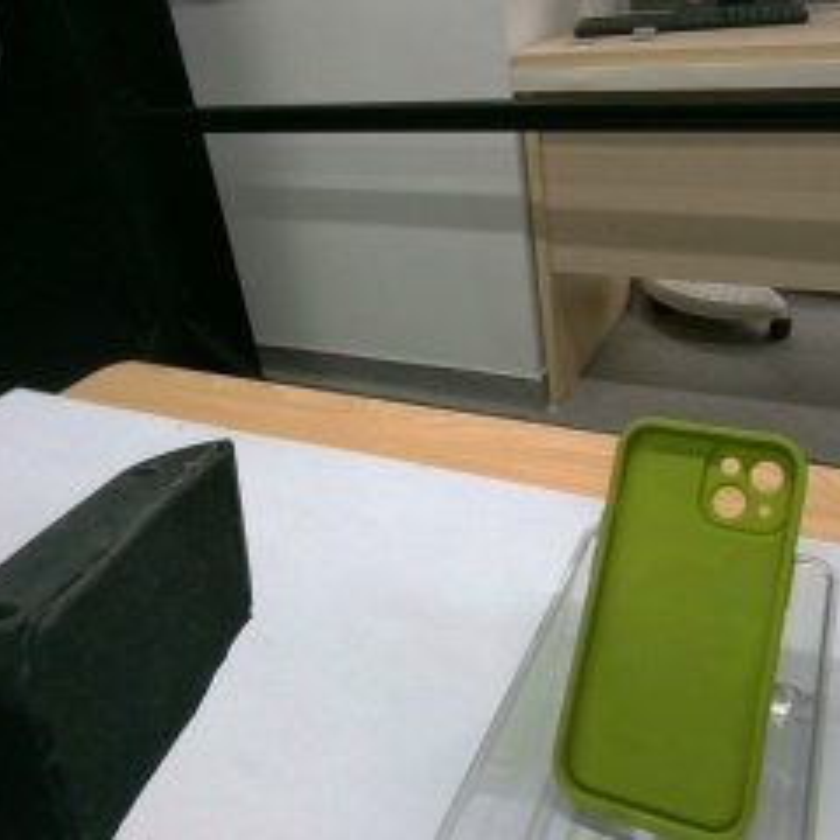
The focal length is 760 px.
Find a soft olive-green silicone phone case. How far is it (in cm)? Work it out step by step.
Location: (659, 761)
Edge pixels: (586, 612), (779, 644)
Size in the image = √((779 - 586)² + (644 - 612)²) = 196 px
Real size ≈ 7.5 cm
Depth = focal length · real size / size in the image = 760 · 7.5 / 196 = 29.1 cm
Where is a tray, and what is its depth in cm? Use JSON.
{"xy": [509, 803], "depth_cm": 28.0}
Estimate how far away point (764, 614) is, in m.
0.288
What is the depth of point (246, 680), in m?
0.359
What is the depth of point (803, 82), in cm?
116.6
